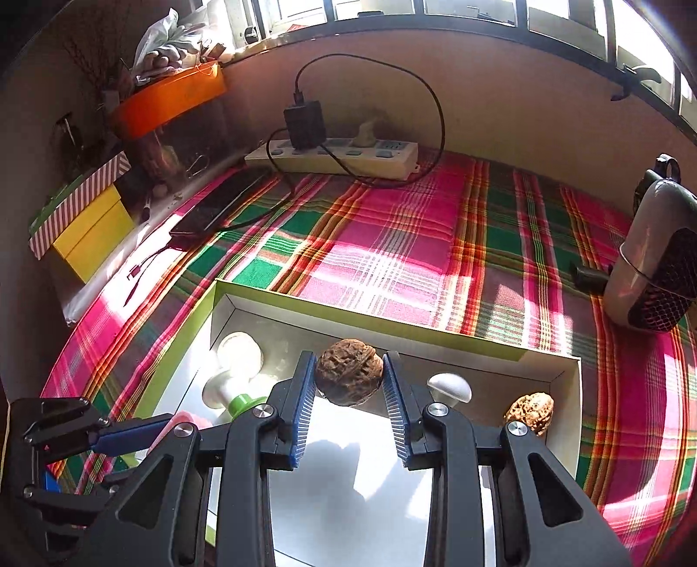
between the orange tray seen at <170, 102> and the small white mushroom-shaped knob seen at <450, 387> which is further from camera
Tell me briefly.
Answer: The orange tray is deeper.
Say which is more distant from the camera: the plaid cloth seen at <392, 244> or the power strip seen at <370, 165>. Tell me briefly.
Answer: The power strip is further.
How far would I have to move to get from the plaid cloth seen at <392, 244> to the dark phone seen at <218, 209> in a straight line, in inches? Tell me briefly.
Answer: Looks like 8.5 in.
